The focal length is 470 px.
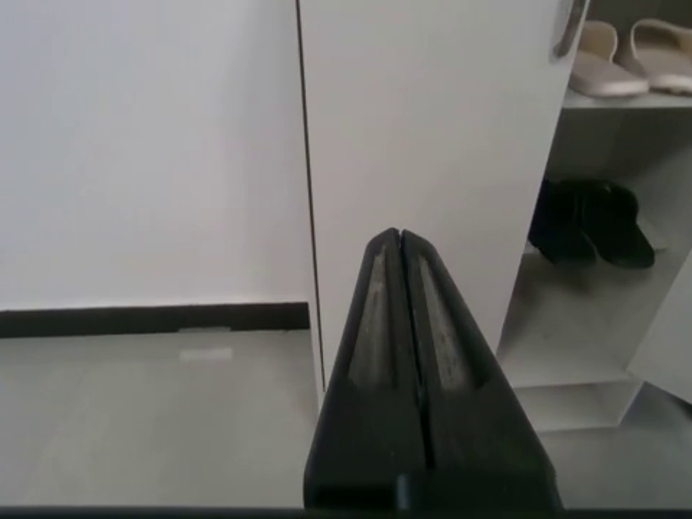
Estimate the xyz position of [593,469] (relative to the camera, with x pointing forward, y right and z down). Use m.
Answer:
(0.757, 0.407, 0.346)

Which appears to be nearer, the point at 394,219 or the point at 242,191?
the point at 394,219

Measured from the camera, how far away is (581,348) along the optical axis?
801 mm

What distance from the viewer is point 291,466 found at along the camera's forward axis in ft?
2.410

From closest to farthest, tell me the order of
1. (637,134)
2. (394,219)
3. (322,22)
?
(322,22) < (394,219) < (637,134)

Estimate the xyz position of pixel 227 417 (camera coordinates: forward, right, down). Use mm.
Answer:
(808, -203, 269)

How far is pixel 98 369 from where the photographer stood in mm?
881

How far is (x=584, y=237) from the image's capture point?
647 millimetres

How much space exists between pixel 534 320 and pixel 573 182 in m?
0.272

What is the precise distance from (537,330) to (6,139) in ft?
2.999

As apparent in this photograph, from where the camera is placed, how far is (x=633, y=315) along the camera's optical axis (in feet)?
2.336

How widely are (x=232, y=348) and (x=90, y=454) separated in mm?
287

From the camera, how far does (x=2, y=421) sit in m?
0.794

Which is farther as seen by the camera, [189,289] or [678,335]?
[189,289]

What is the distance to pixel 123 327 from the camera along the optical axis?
3.105ft

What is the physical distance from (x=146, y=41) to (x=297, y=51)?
352mm

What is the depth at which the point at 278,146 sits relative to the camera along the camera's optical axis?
75.1 centimetres

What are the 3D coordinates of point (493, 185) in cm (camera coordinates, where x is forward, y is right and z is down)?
(51.1, 16.1, -8.1)

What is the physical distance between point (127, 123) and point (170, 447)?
0.509 meters

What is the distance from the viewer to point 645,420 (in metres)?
0.818

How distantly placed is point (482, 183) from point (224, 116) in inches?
16.23

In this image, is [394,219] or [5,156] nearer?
[394,219]

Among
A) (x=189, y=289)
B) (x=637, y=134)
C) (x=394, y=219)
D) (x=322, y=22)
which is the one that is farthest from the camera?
(x=189, y=289)
